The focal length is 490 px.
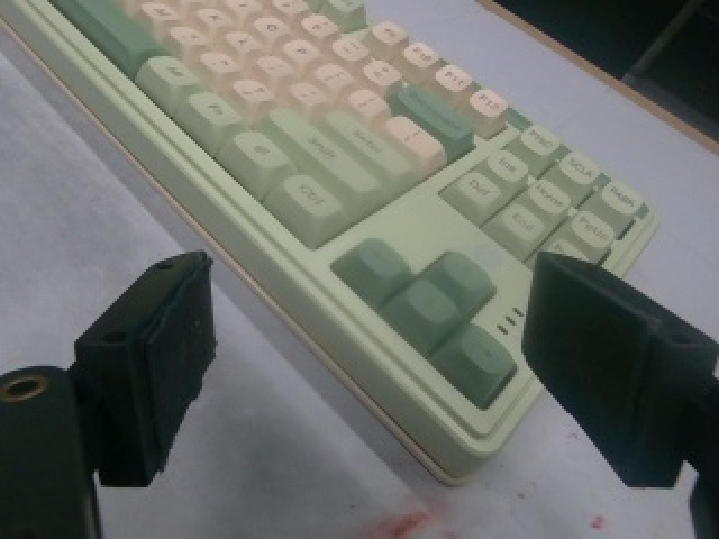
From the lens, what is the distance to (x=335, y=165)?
0.160m

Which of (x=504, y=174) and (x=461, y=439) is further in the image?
(x=504, y=174)

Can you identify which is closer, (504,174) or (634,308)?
(634,308)

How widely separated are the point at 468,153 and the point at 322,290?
0.094m

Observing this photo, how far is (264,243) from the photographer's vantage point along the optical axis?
144mm

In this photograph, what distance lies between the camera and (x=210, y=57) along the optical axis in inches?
6.96

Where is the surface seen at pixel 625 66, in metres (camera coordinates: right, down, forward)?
(0.773, -0.592, 1.459)

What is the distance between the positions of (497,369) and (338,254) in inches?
2.17

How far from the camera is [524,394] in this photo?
0.451 ft

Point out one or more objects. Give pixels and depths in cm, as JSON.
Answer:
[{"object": "keyboard", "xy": [304, 147], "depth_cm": 16.2}, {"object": "arrow keys", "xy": [430, 302], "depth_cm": 13.7}]

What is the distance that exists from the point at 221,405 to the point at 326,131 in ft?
0.331

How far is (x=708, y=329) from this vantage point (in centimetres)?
22.6

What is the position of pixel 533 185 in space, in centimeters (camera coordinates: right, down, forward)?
(6.4, -3.1, 18.4)

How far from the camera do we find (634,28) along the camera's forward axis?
141.1 cm

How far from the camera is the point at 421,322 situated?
13.3cm

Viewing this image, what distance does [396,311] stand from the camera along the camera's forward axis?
0.136 meters

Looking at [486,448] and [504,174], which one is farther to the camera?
[504,174]

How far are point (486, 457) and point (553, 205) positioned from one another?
0.097 metres
